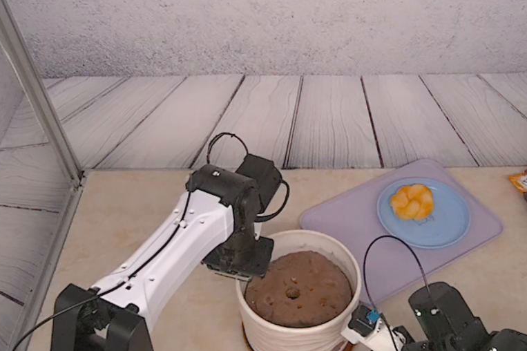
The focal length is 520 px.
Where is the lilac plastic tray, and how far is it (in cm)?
(481, 225), 111.9 cm
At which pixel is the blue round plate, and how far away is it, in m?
(448, 223), 1.126 m
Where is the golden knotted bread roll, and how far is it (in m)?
(412, 202), 1.123 m
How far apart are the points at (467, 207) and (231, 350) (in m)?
0.58
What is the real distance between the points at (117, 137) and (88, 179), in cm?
13.2
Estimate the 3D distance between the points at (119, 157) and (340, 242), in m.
0.64
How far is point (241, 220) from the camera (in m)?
0.65
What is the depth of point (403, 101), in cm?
112.1
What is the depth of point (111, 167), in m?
1.27
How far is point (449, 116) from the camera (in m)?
1.16
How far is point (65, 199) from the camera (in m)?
1.25
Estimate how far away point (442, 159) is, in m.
1.25
